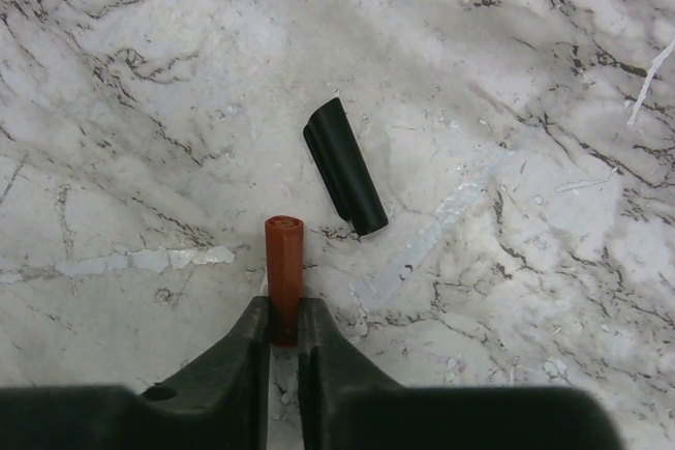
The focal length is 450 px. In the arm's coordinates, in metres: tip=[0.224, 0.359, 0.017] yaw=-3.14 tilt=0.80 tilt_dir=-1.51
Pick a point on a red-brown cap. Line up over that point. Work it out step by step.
Red-brown cap: pixel (282, 227)
Going straight down, the gripper lands at: (289, 304)
Gap right in the image: about -0.001 m
Gap up in the image: about 0.026 m
Image right, in the arm's axes = (cos(yaw), sin(yaw)) = (cos(-3.14), sin(-3.14)) = (-1.000, -0.002)
Image up, in the arm's axes = (-sin(yaw), cos(yaw)) = (0.002, -1.000)
Move = gap right * image right + gap up * image up = -0.001 * (-1.000, -0.002) + 0.026 * (0.002, -1.000) = (0.001, -0.026) m
Target = tip + move = (0.224, 0.359) + (0.001, -0.026) = (0.225, 0.333) m
Distance to move = sqrt(0.001^2 + (-0.026)^2) = 0.026 m
Lined up already (within 0.02 m)? 0.026 >= 0.02, so no
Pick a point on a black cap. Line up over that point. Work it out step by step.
Black cap: pixel (329, 135)
Going straight down, the gripper lands at: (289, 304)
Gap right in the image: about 0.013 m
Gap up in the image: about 0.054 m
Image right, in the arm's axes = (cos(yaw), sin(yaw)) = (cos(-3.14), sin(-3.14)) = (-1.000, -0.002)
Image up, in the arm's axes = (-sin(yaw), cos(yaw)) = (0.002, -1.000)
Move = gap right * image right + gap up * image up = 0.013 * (-1.000, -0.002) + 0.054 * (0.002, -1.000) = (-0.013, -0.054) m
Target = tip + move = (0.224, 0.359) + (-0.013, -0.054) = (0.211, 0.305) m
Distance to move = sqrt((-0.013)^2 + (-0.054)^2) = 0.056 m
Lined up already (within 0.02 m)? 0.056 >= 0.02, so no
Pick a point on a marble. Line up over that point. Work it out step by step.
Marble: pixel (88, 123)
Going straight down, the gripper lands at: (289, 304)
Gap right in the image: about -0.067 m
Gap up in the image: about 0.061 m
Image right, in the arm's axes = (cos(yaw), sin(yaw)) = (cos(-3.14), sin(-3.14)) = (-1.000, -0.002)
Image up, in the arm's axes = (-sin(yaw), cos(yaw)) = (0.002, -1.000)
Move = gap right * image right + gap up * image up = -0.067 * (-1.000, -0.002) + 0.061 * (0.002, -1.000) = (0.067, -0.061) m
Target = tip + move = (0.224, 0.359) + (0.067, -0.061) = (0.291, 0.298) m
Distance to move = sqrt(0.067^2 + (-0.061)^2) = 0.091 m
Lined up already (within 0.02 m)? 0.091 >= 0.02, so no
